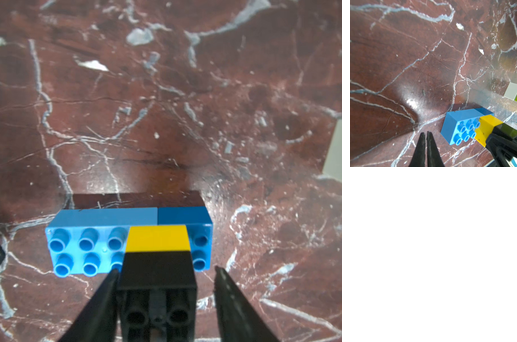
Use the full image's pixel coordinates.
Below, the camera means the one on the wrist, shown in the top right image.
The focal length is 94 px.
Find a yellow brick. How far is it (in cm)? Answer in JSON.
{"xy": [486, 127], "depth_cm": 13.9}
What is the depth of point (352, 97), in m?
0.063
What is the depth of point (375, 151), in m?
0.085
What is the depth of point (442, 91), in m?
0.106
